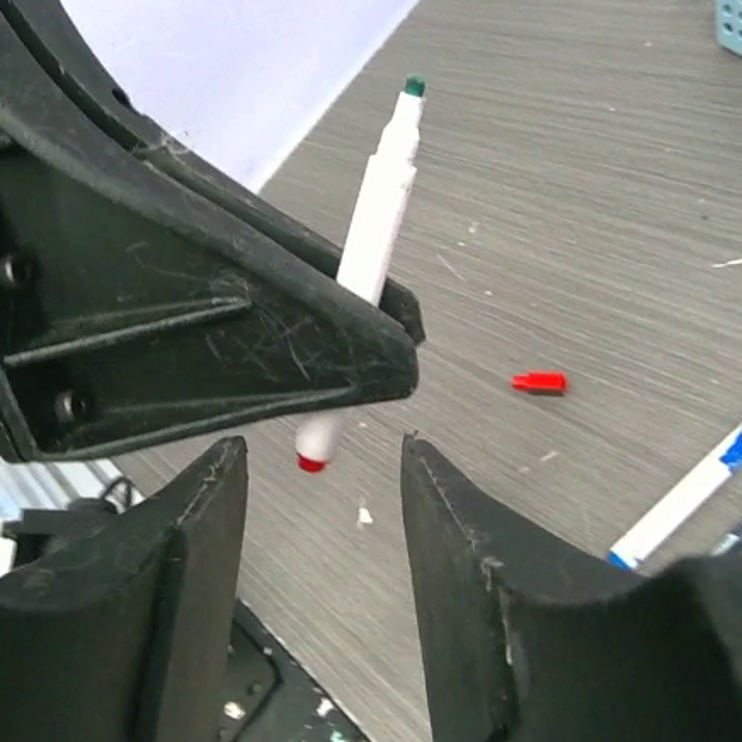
Which way should I jog the tool to line it up with the red cap at column 531, row 382, left or right? Answer: right
Is the gripper pointing at the white pen at column 392, row 172 tightly enough, meaning within 4 cm? Answer: no
Depth reading at the white pen at column 392, row 172? Answer: 12.0 cm
What's the approach distance from the fingertips to the red cap at column 531, row 382? Answer: 19.2 cm
